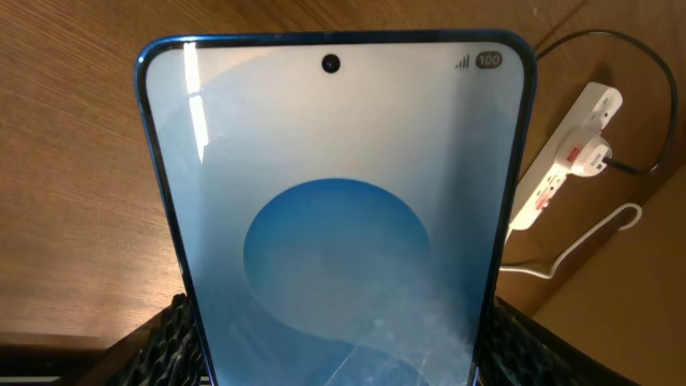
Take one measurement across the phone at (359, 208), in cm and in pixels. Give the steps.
True span ≈ 7.4 cm
Edge pixels: (165, 208), (509, 208)
Apparent span = 509 - 165 = 344 px
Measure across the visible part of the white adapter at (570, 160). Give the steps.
True span ≈ 20.1 cm
Edge pixels: (524, 228), (618, 93)
Apparent span = sqrt((618 - 524)^2 + (228 - 93)^2) = 165 px
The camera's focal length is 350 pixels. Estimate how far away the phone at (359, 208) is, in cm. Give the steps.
Depth = focal length * true span / apparent span = 350 * 7.4 / 344 = 7.5 cm
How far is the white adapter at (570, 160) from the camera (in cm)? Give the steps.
Depth = focal length * true span / apparent span = 350 * 20.1 / 165 = 42.6 cm
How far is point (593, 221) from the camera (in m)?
0.66
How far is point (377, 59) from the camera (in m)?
0.06
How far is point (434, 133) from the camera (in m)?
0.07
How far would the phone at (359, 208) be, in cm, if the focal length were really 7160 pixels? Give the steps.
Depth = focal length * true span / apparent span = 7160 * 7.4 / 344 = 154.0 cm
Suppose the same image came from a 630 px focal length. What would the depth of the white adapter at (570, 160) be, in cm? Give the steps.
Depth = focal length * true span / apparent span = 630 * 20.1 / 165 = 76.7 cm
